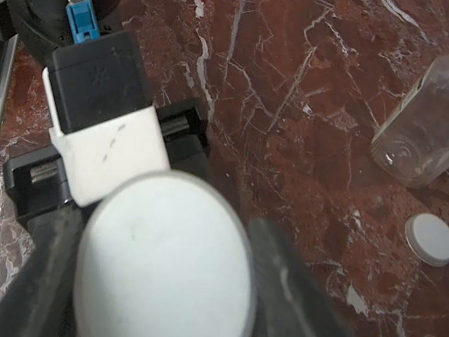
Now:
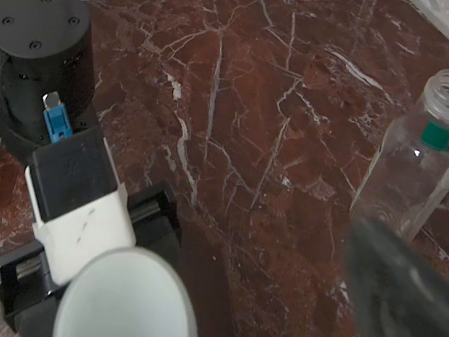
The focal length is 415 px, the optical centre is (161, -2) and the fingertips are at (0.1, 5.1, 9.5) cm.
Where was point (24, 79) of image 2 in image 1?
out of view
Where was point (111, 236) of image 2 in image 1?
[145, 157]
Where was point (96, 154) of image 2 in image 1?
[129, 61]
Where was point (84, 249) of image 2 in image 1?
[113, 168]
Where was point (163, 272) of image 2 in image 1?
[218, 206]
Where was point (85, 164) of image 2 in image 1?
[115, 72]
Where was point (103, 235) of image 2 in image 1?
[134, 154]
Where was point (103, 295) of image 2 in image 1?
[144, 224]
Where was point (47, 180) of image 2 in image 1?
[68, 87]
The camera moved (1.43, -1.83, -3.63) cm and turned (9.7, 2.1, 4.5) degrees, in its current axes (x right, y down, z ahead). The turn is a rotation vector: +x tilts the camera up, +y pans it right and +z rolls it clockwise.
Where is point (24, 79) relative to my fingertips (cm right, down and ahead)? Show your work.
Same point in image 1: out of view, so can't triangulate
Estimated depth ≈ 23.2 cm
Right of the camera ≈ -7.6 cm
Down from the camera ≈ 4.2 cm
From the fingertips = (right, down, depth) − fingertips = (-7.6, 4.2, 23.2) − (0.1, 5.1, 9.5) = (-7.7, -0.9, 13.7) cm
Between the fingers? no
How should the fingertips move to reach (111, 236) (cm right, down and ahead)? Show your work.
Same point in image 1: (145, 157)
Lens distortion: small
Corrected for the turn = (145, 157) rotated by (-9.7, -2.1, -4.5) degrees = (144, 246)
Parallax in x = 144 − 111 = 33 px
Pixels from centre = 144 − 161 = -17 px
Depth = (focal length × move right − pixels from centre × move ahead) ÷ parallax = (415 × 1.43 − (-17) × (-3.63)) ÷ 33 = (593.45 − 61.71) ÷ 33 = 531.74 ÷ 33 = 16.1 cm
Right of the camera ≈ -1.9 cm
Down from the camera ≈ 8.6 cm
From the fingertips = (right, down, depth) − fingertips = (-1.9, 8.6, 16.1) − (0.1, 5.1, 9.5) = (-2.0, 3.5, 6.6) cm
Between the fingers? no
